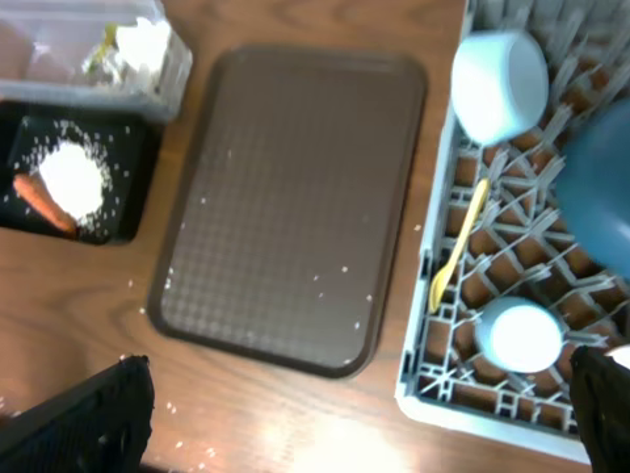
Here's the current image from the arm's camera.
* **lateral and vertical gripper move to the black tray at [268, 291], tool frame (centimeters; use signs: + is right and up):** -10.7, -21.0
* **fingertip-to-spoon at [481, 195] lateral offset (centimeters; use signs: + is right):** 13.8
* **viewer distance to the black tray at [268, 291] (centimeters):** 52.6
